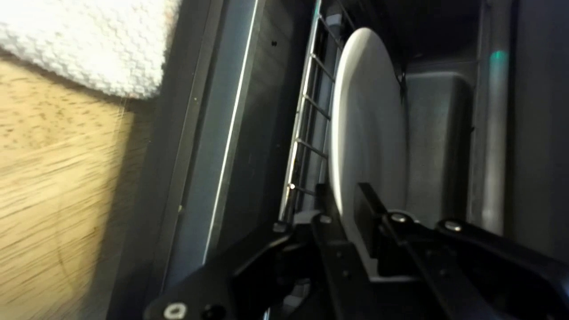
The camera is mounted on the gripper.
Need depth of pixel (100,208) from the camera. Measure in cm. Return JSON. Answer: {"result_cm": 16.4}
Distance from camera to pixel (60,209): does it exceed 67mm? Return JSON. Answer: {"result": true}
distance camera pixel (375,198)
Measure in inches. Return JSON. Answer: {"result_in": 5.9}
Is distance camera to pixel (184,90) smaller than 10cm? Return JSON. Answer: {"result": false}
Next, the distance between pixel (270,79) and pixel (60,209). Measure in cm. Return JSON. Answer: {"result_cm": 16.2}
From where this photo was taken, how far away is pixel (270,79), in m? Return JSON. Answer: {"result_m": 0.253}
